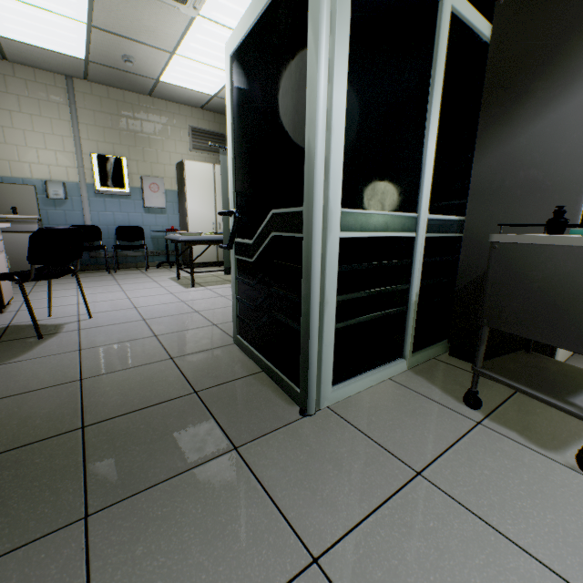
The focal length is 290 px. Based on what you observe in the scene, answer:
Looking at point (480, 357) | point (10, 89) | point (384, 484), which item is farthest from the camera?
point (10, 89)

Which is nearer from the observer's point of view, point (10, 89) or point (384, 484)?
point (384, 484)

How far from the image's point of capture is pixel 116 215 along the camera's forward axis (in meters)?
5.68

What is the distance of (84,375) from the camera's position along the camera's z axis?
173 centimetres

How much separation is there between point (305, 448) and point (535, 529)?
0.75 metres

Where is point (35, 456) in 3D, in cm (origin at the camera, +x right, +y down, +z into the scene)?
(-99, 64, 113)

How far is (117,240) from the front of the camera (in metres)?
5.60

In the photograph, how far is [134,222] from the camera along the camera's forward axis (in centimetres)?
588

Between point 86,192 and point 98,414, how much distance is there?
5.38m

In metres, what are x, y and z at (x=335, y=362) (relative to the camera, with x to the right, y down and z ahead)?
(0.23, 0.36, 1.50)

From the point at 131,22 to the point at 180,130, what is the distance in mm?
2525

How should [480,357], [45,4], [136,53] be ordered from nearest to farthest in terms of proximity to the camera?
[480,357]
[45,4]
[136,53]

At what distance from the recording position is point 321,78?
1081 millimetres

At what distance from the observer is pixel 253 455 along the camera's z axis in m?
1.15

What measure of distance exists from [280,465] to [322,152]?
47.8 inches

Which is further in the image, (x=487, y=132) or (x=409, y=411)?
(x=487, y=132)

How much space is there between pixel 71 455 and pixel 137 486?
1.16 feet

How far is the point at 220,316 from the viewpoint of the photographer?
290cm

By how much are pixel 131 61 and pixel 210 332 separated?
4.52m

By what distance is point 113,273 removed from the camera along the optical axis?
5.29 m

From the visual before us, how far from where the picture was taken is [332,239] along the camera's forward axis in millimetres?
1286

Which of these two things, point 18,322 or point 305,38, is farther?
point 18,322

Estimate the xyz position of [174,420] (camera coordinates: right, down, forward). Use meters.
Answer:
(-0.54, 0.60, 1.35)
